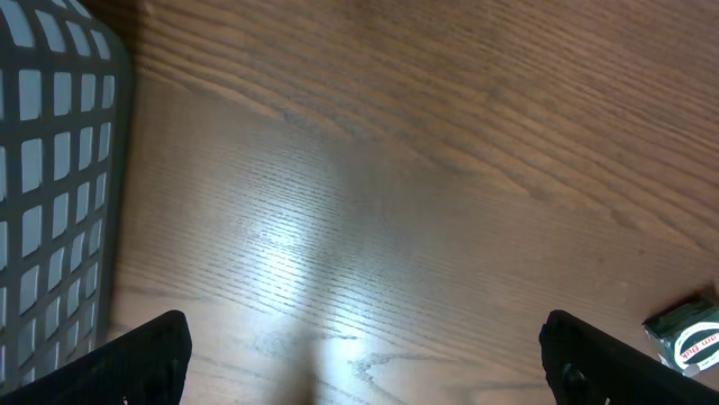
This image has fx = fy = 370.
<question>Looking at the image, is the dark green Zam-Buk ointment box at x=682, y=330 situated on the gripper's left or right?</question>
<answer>Right</answer>
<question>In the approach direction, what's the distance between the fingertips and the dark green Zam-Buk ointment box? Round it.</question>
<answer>Roughly 7 in</answer>
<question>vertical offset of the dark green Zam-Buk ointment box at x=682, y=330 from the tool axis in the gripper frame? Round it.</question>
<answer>7 in down</answer>
